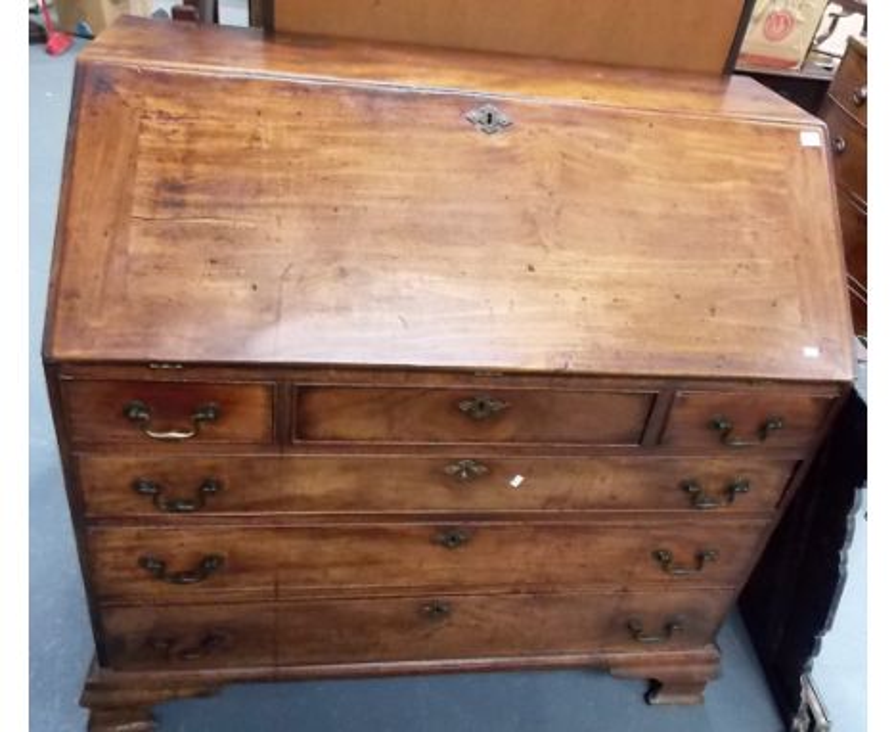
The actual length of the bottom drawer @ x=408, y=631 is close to 0.94 m.
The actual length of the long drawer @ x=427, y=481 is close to 0.98 m.
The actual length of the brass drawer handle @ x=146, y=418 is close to 0.11 m.
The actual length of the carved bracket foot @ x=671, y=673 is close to 0.17 m.
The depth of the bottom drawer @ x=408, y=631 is 1.89 m.
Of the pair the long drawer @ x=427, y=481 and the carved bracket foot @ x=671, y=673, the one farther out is the carved bracket foot.
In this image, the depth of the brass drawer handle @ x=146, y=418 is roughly 1.54 m.
